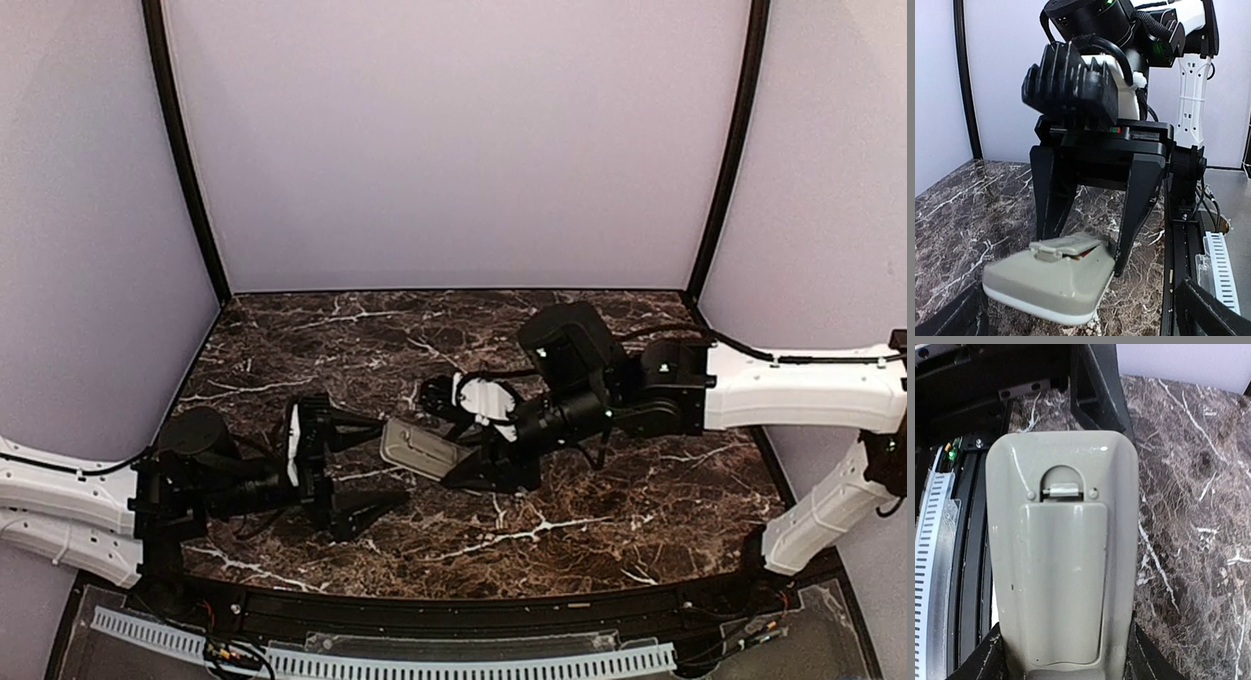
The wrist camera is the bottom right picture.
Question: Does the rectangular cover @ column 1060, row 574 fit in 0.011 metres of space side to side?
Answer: no

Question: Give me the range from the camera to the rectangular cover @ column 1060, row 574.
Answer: 6.9 centimetres

